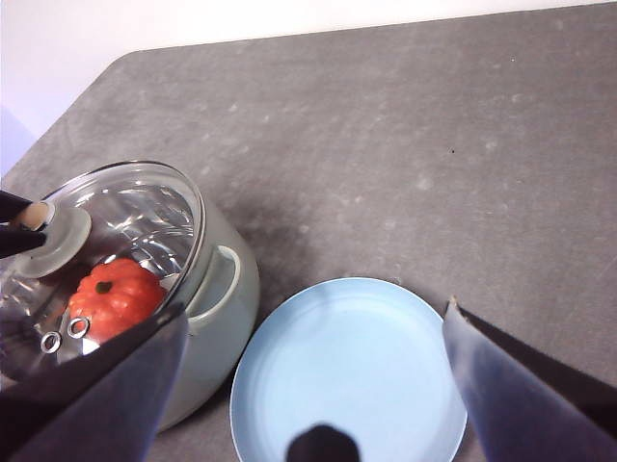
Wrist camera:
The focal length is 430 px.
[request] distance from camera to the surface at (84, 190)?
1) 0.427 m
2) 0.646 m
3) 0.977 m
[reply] 1
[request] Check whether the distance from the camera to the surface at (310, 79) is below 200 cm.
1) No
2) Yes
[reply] 2
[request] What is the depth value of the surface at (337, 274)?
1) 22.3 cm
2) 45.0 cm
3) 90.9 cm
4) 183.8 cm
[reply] 2
